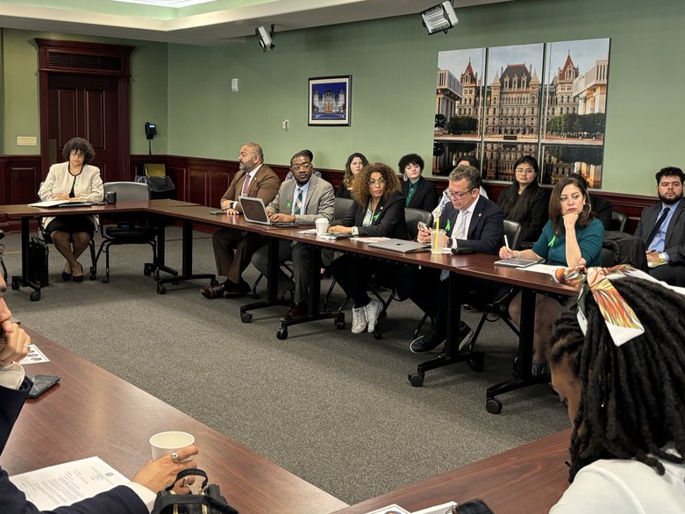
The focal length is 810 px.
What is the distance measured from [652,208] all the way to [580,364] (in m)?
5.39

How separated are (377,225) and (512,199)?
170 centimetres

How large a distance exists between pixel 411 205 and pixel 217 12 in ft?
10.5

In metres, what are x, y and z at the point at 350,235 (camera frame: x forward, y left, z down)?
(5.70, -0.05, -0.15)

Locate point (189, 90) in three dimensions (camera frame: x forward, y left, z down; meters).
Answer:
(11.11, 2.12, -2.29)

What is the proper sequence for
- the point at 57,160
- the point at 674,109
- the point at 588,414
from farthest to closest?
the point at 57,160 > the point at 674,109 > the point at 588,414

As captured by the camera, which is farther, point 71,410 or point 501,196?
point 501,196

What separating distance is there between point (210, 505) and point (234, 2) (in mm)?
8744

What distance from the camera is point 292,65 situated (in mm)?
9588

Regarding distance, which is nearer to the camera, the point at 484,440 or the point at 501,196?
the point at 484,440

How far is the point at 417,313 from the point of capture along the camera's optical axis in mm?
6469

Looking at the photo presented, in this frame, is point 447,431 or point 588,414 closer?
point 588,414

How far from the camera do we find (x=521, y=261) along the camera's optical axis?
4.67 metres

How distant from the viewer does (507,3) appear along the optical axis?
736 cm

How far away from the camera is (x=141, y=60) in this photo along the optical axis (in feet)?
36.2

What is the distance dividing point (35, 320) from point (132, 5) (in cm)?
517

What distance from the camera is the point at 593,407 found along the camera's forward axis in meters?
1.15

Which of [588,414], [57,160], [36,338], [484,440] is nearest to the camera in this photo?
[588,414]

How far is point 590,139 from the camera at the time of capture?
6.87 metres

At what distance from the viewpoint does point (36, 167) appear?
33.7ft

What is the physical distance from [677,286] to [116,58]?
26.6 feet

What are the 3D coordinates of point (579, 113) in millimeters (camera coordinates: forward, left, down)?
(6936, -1976, -1199)

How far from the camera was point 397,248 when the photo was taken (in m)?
5.07
